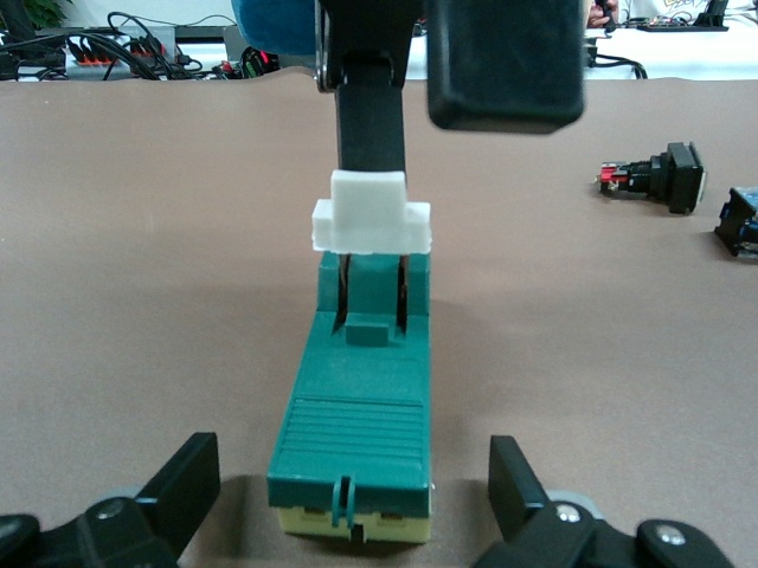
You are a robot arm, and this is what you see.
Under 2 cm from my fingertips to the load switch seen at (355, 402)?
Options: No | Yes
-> No
